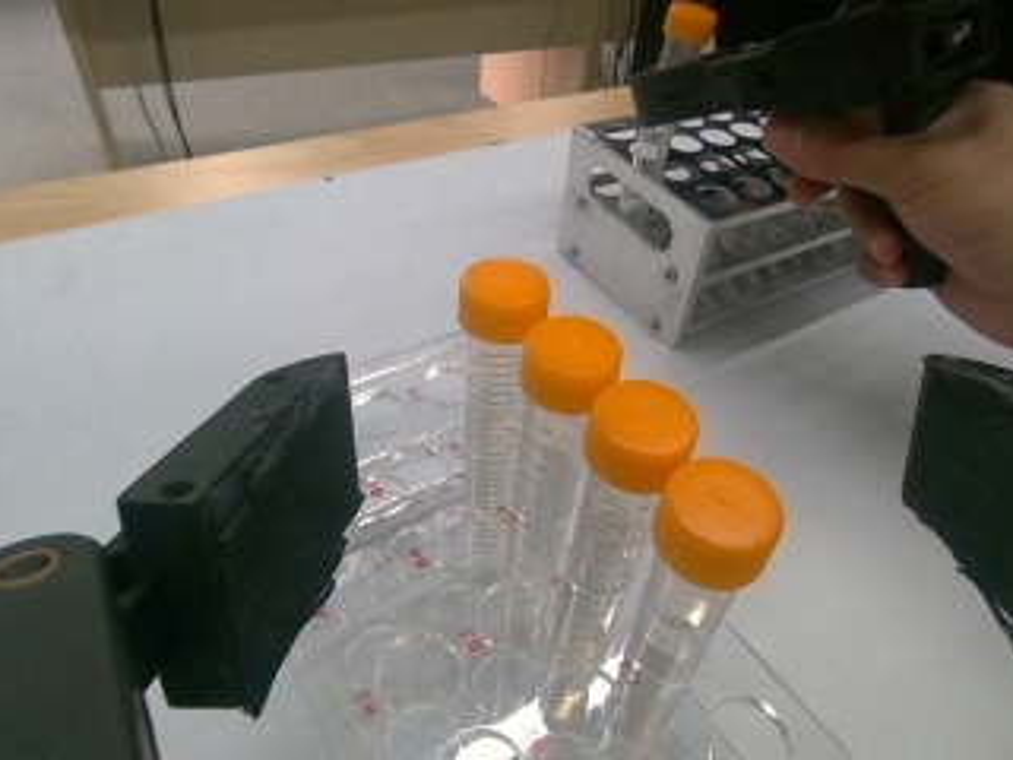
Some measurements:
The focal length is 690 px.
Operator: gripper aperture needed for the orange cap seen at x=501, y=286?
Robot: 1.9 cm.
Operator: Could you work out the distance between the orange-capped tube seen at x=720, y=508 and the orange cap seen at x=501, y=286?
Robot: 7.1 cm.
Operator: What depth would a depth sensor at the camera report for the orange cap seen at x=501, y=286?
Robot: 15.5 cm.
